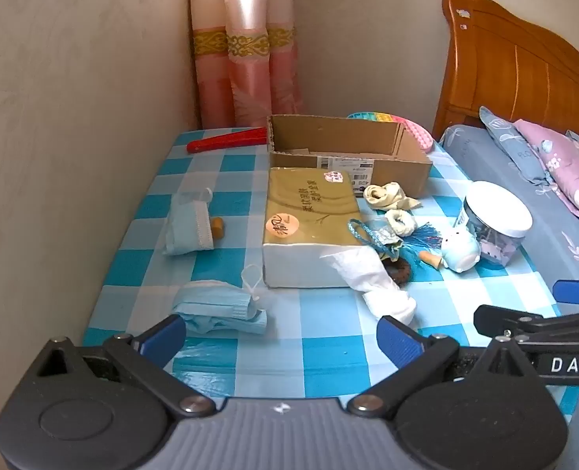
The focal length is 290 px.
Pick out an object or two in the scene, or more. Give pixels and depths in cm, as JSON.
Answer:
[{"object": "gold tissue pack", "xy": [310, 216], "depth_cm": 26.9}, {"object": "white tissue", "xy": [375, 283], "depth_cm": 24.2}, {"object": "small cork", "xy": [218, 223], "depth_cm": 33.5}, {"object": "crumpled blue face mask", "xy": [222, 309], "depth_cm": 22.4}, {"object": "blue-checked tablecloth", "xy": [324, 330], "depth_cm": 24.9}]

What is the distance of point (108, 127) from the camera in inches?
11.21

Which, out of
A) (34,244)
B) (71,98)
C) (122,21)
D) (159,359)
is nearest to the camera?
(159,359)

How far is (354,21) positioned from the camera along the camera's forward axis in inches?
36.38

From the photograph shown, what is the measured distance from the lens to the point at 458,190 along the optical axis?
437 mm

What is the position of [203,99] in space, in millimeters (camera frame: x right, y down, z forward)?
(-208, -336, 645)

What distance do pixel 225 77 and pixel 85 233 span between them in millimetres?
521

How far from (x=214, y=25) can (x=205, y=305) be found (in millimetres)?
617

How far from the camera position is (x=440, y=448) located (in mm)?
39

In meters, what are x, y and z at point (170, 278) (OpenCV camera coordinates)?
(-0.125, 0.045, 0.288)

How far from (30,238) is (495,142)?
52.87 inches

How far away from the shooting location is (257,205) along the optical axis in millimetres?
381

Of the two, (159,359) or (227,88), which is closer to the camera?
(159,359)

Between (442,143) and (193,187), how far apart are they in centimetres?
107.1

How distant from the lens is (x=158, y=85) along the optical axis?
0.42 meters

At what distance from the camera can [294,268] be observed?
262mm

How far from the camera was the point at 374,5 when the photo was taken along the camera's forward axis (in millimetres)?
868
